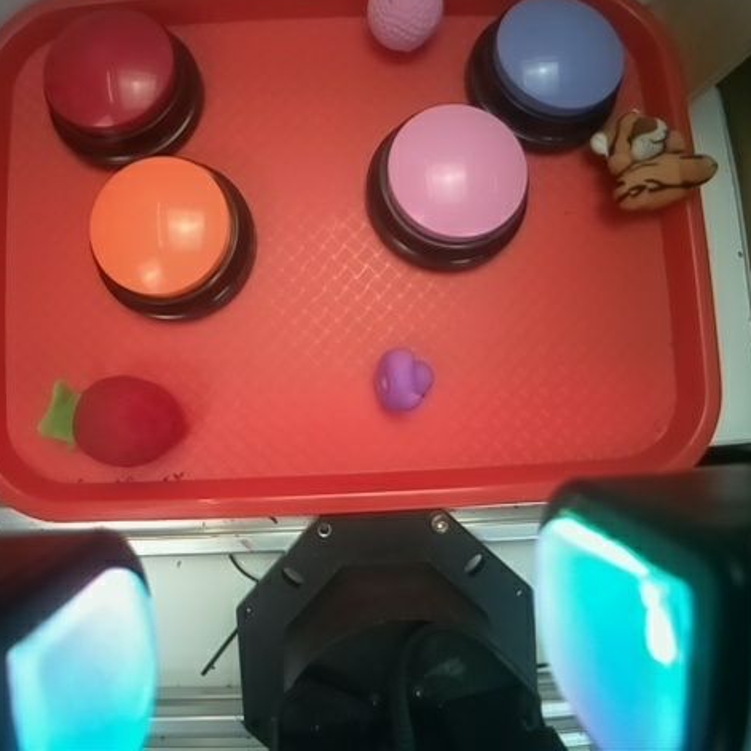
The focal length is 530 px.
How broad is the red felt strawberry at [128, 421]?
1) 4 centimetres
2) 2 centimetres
1
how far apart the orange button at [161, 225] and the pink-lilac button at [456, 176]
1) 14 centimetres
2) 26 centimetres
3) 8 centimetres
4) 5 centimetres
1
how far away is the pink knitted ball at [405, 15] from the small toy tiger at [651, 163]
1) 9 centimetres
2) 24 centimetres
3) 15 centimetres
3
